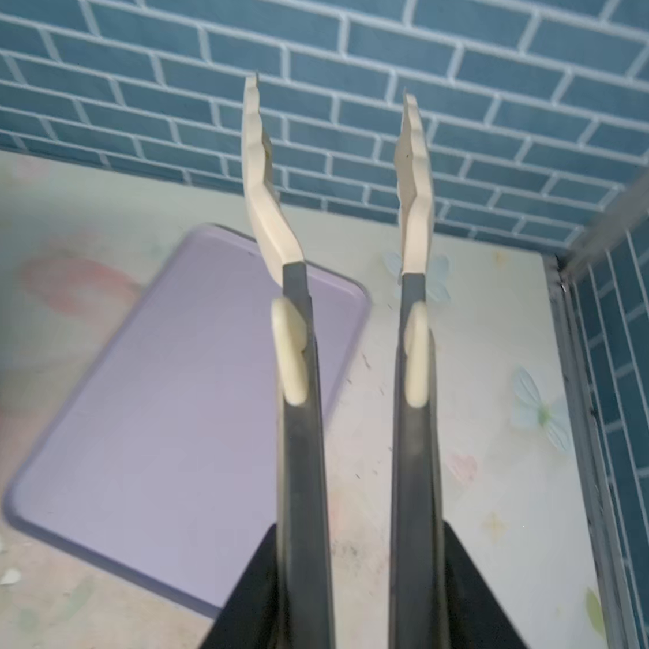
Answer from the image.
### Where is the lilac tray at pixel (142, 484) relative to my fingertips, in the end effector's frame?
left: 217 millimetres; down: 240 millimetres; forward: 232 millimetres

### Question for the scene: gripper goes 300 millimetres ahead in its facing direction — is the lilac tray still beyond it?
no

